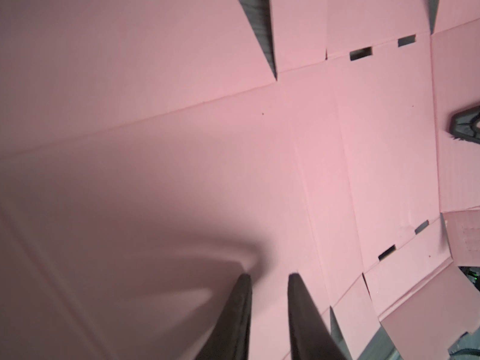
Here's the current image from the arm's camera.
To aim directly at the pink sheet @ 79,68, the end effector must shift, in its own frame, up.
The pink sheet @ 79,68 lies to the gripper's left.
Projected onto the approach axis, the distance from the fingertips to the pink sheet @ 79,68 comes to 0.6 cm.
